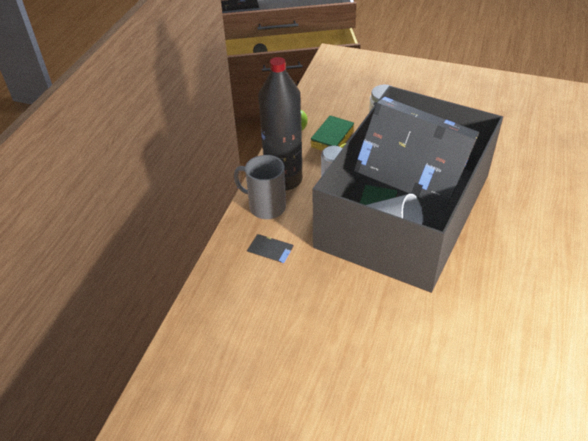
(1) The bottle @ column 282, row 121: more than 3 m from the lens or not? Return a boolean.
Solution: False
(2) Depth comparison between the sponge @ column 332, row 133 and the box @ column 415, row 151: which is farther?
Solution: Between the sponge @ column 332, row 133 and the box @ column 415, row 151, the one lying at greater depth is the sponge.
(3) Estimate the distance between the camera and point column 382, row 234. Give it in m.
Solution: In this image, the depth of point column 382, row 234 is roughly 1.19 m.
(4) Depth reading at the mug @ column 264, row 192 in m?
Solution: The camera sees the mug @ column 264, row 192 at a depth of 1.33 m.
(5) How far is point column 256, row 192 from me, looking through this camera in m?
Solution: The distance from the camera to point column 256, row 192 is 1.33 m.
